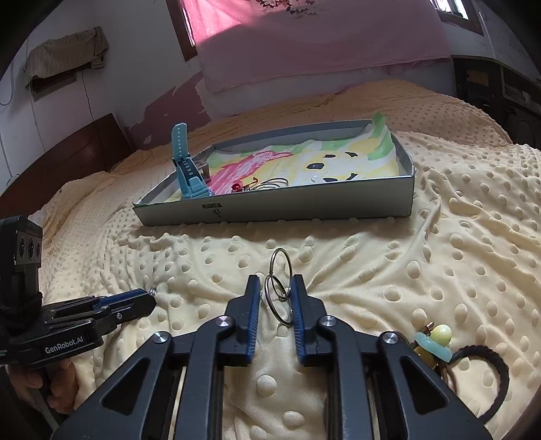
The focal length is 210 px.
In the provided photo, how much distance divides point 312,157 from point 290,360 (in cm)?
26.1

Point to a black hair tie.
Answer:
(490, 372)

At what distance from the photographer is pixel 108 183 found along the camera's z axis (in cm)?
68.1

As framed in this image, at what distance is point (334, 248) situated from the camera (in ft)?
0.432

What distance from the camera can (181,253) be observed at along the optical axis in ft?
0.578

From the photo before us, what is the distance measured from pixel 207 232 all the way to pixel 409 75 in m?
1.114

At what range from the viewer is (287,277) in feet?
0.403

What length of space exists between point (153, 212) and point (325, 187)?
21.2 cm

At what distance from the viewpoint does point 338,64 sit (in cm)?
71.9

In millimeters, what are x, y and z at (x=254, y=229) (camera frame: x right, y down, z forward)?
(-15, 1, 177)

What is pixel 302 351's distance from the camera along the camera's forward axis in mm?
67

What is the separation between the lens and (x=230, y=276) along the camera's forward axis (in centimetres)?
13.1

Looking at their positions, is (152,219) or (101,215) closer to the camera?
(152,219)

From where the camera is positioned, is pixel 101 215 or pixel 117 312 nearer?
pixel 117 312

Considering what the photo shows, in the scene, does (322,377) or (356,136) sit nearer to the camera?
(322,377)

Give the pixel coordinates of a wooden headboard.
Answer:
(68, 159)

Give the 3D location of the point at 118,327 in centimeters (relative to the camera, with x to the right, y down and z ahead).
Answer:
(-13.0, 8.4, 12.4)

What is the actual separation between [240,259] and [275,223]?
47mm

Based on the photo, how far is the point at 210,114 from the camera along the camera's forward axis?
1.108 meters
